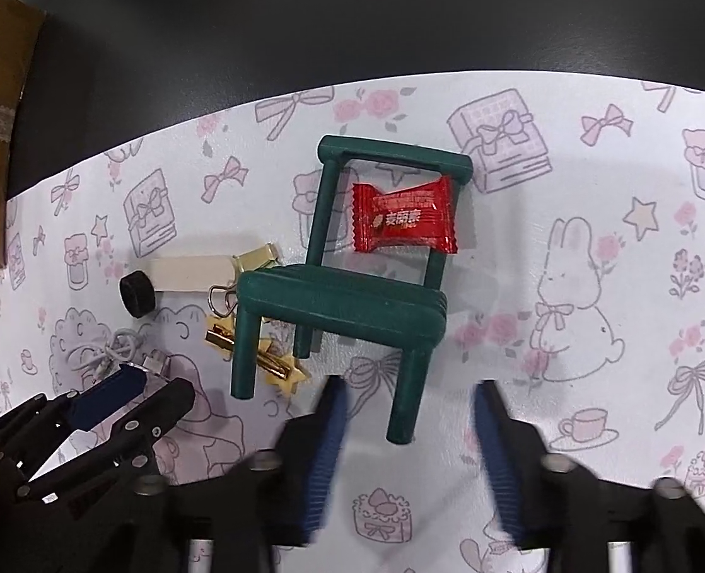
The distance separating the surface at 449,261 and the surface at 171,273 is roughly 14.2 cm.
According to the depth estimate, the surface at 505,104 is 15.1 cm from the camera.
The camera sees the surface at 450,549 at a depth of 17.2 cm.
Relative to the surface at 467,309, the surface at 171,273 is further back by 3.1 cm.
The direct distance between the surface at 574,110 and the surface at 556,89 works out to 1.3 cm.
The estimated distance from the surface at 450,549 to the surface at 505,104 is 22.9 cm.
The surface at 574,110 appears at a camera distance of 14.3 cm.
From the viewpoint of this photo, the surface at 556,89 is 14.4 cm away.
